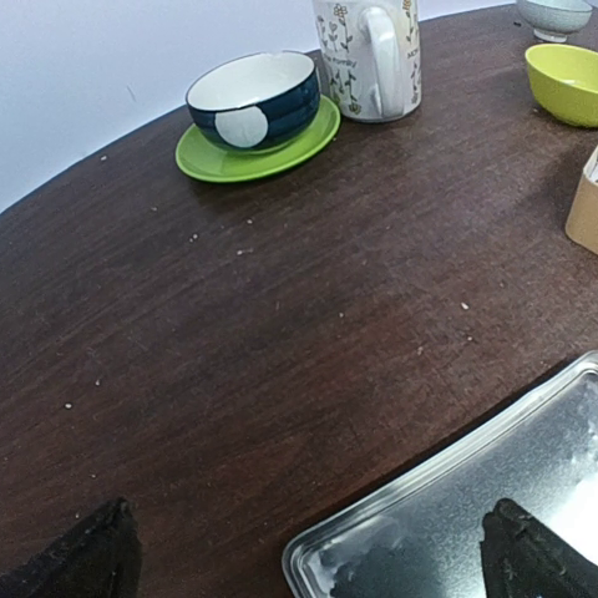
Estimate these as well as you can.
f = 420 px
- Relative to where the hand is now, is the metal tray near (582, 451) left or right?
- right
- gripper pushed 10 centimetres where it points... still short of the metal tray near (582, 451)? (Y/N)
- N
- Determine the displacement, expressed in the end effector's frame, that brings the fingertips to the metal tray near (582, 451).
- 13.3 centimetres right, 4.4 centimetres down and 6.2 centimetres forward
